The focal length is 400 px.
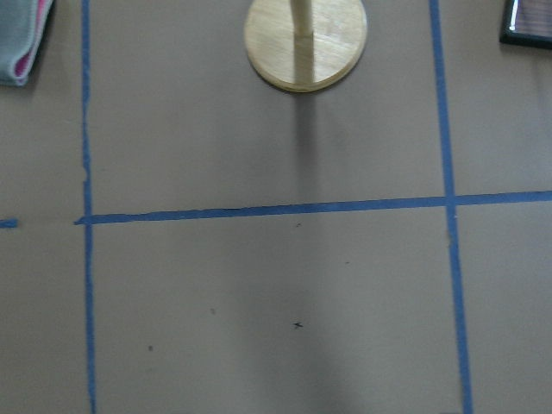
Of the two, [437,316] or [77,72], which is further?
[77,72]

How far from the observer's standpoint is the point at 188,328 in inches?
17.28

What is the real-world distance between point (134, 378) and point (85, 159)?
0.836 ft

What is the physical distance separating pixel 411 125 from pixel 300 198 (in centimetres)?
14.1

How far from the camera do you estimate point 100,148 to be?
465 mm

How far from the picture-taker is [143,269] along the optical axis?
0.449 metres

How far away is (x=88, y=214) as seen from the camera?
46.1 centimetres

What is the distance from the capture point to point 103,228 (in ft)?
1.501

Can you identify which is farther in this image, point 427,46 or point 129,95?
point 129,95

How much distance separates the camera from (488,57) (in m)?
0.419

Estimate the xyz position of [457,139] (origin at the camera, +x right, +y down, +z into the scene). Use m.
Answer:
(0.189, -0.070, 0.417)

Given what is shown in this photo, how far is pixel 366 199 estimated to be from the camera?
425 mm

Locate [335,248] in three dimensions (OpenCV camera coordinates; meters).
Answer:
(0.062, 0.046, 0.425)

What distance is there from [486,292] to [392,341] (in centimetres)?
10.7

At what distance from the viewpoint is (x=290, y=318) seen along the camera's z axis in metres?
0.426

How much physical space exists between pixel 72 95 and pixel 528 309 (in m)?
0.553

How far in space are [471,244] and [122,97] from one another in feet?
1.375

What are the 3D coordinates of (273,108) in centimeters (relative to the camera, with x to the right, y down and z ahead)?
(-0.4, -10.8, 44.3)

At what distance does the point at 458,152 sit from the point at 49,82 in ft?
1.560

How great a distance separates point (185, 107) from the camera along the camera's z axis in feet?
1.493
